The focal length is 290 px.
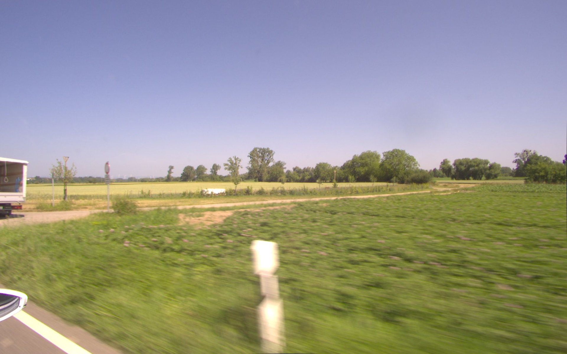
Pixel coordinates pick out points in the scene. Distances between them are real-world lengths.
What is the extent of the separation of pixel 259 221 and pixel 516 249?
7.40 meters

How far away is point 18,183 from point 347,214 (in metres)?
17.1

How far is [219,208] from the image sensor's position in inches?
807

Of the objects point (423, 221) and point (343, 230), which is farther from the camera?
point (423, 221)

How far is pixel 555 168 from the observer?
213 ft

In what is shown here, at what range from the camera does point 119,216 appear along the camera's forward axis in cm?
1371

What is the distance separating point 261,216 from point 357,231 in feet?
11.9

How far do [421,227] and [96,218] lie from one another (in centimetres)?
1245

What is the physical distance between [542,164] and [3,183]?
293 feet

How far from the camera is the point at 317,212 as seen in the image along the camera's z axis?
14531mm

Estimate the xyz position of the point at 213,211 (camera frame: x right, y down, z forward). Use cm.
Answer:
(-428, 173, 1771)

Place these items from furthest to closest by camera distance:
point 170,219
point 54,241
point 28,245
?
point 170,219
point 54,241
point 28,245

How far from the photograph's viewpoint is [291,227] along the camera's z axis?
9265 mm

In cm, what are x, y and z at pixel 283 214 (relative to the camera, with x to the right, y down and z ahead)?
(0, 141, 1331)

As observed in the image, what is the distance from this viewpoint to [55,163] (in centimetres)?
2535

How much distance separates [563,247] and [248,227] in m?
8.52

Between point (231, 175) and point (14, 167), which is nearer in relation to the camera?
point (14, 167)

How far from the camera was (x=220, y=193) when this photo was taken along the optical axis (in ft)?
126

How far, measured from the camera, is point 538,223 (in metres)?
11.9

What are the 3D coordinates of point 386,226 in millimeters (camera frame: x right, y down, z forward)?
(3565, 1483, 10077)

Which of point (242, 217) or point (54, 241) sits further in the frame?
point (242, 217)

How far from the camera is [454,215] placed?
1464 centimetres

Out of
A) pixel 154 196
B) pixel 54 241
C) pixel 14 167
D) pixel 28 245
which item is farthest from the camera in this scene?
pixel 154 196
